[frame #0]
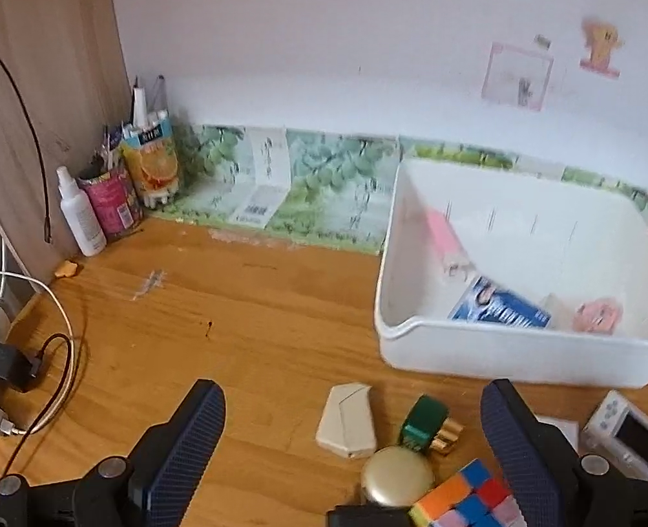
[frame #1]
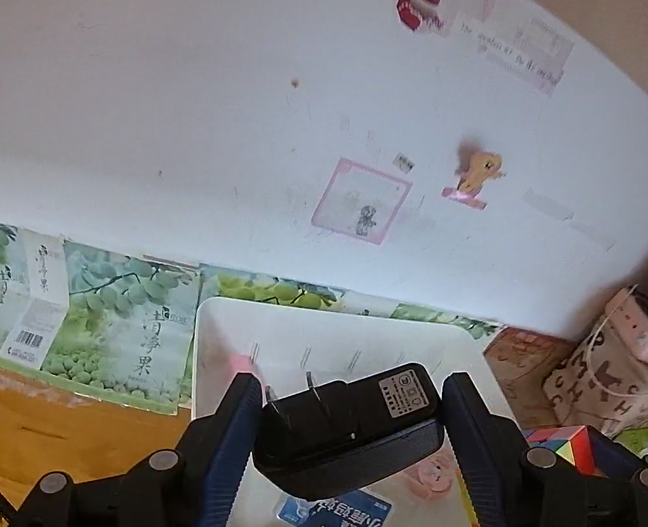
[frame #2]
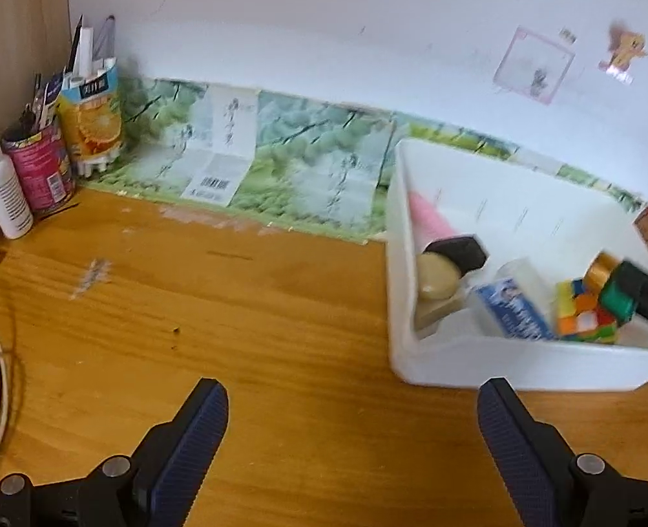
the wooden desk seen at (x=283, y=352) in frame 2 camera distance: 31 cm.
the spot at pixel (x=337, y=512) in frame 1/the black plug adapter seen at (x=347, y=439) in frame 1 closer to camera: The black plug adapter seen at (x=347, y=439) in frame 1.
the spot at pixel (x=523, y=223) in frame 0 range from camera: 47 cm.
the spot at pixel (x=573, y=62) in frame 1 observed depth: 28 cm.
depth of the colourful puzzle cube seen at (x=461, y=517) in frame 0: 20 cm.
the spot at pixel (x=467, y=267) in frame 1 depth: 41 cm.
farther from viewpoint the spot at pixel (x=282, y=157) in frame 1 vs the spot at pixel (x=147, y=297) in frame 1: The spot at pixel (x=147, y=297) in frame 1.
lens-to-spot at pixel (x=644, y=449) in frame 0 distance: 23 cm.
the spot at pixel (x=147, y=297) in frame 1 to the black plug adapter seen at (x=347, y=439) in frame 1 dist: 36 cm.
